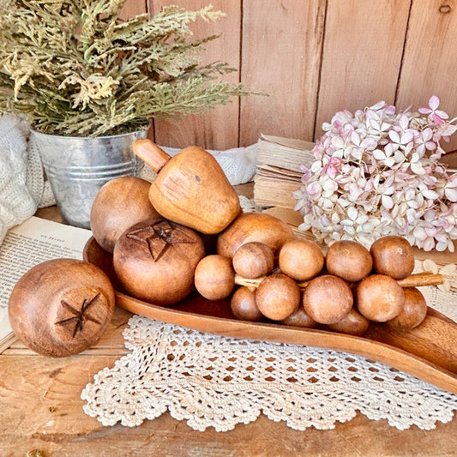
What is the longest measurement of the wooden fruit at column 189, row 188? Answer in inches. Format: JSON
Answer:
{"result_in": 4}
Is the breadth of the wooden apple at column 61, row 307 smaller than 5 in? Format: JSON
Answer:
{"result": true}
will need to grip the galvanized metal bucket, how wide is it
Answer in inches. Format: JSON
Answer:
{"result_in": 5}
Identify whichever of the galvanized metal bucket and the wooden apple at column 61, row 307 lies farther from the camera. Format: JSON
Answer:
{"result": "galvanized metal bucket"}
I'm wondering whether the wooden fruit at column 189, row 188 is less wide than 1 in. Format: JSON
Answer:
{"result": false}
